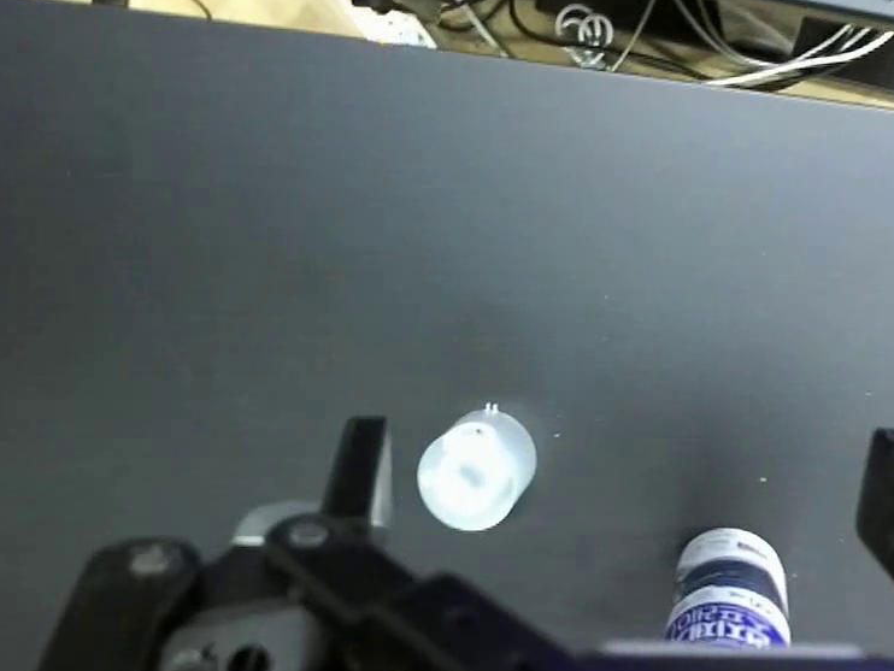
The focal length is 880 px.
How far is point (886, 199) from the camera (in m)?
0.46
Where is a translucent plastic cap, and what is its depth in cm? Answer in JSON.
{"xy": [478, 458], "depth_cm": 50.0}
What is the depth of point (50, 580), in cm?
68.9
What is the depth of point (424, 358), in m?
0.56
